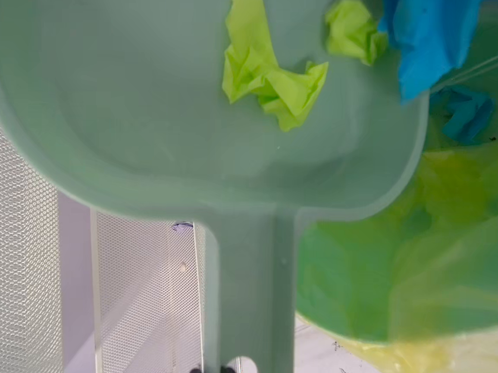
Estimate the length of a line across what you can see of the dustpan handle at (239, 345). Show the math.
Actual span ≈ 2.6 cm
Opposite edges: (203, 345), (293, 347)
Span in the image = √((293 - 203)² + (347 - 345)²) = 90 px
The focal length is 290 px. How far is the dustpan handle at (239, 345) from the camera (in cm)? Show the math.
Depth = focal length × actual span / span in the image = 290 × 2.6 / 90 = 8.4 cm
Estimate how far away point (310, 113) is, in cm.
11.5
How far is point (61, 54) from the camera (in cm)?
7.9
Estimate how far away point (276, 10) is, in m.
0.107
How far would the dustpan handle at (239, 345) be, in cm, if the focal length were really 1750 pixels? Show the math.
Depth = focal length × actual span / span in the image = 1750 × 2.6 / 90 = 50.6 cm
